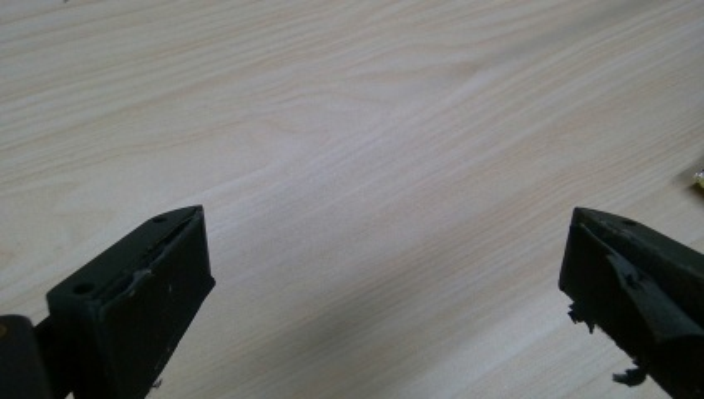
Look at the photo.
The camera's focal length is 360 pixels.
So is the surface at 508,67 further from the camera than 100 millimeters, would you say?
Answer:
Yes
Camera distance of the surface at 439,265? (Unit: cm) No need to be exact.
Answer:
16 centimeters
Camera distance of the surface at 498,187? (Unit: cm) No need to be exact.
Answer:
17 centimeters
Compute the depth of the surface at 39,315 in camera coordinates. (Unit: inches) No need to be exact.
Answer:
6 inches
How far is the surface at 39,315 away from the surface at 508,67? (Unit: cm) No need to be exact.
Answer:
25 centimeters
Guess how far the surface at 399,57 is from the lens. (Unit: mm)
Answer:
201 millimeters
